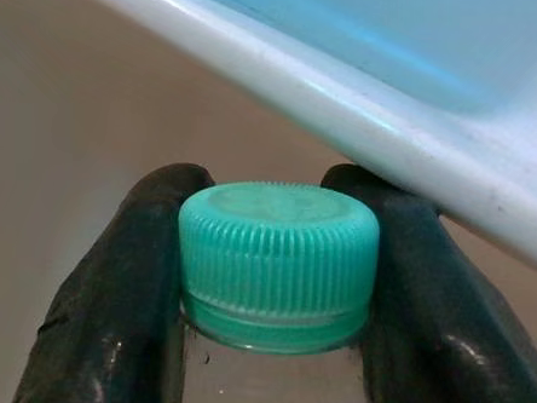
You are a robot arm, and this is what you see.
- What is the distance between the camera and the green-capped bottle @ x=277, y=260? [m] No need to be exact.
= 0.06
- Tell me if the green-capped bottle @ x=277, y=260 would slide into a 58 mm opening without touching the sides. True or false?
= True
